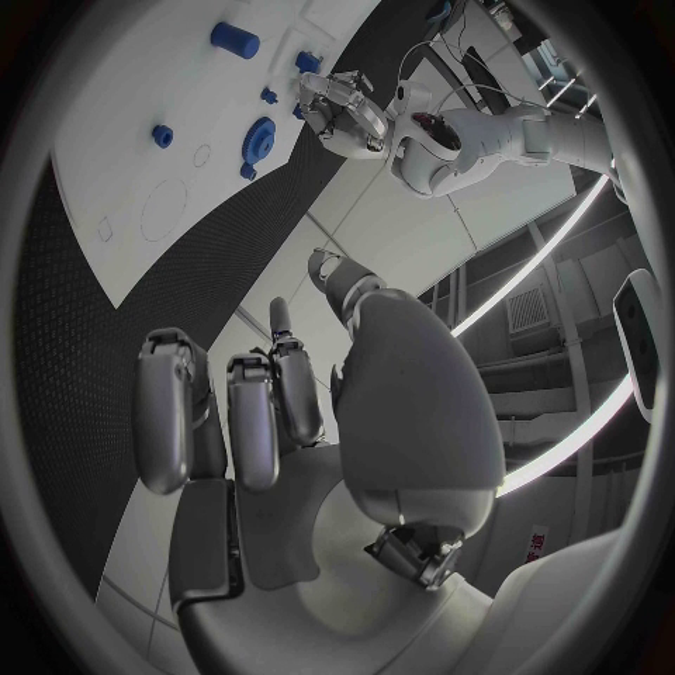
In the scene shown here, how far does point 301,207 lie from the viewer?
811 millimetres

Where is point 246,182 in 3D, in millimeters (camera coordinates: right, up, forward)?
(-142, 208, 261)

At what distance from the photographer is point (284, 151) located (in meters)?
0.300

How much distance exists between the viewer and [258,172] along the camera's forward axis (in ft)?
0.895

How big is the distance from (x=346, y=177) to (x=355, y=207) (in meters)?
0.209

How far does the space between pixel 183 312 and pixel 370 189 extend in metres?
1.473

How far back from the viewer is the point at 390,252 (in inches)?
57.71

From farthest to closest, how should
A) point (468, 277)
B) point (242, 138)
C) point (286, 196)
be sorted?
point (468, 277) → point (286, 196) → point (242, 138)

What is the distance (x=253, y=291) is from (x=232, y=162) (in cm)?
121.1

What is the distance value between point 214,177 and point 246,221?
0.212m

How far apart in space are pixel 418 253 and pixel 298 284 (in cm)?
99.9

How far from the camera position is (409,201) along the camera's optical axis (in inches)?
49.98

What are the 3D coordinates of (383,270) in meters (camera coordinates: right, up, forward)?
(0.434, 0.446, 1.533)

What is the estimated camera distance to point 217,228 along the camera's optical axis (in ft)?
0.907

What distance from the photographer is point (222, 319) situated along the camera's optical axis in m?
0.691

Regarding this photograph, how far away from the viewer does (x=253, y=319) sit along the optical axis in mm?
1363

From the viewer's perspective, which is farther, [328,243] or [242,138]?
[328,243]

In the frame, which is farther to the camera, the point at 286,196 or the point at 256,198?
the point at 286,196

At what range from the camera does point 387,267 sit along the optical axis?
152.5cm

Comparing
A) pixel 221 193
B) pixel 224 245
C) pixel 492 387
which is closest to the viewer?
pixel 221 193

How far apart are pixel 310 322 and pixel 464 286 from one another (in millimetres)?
2852

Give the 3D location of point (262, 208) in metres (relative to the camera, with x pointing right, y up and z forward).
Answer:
(-0.172, 0.256, 0.416)

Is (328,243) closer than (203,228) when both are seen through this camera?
No
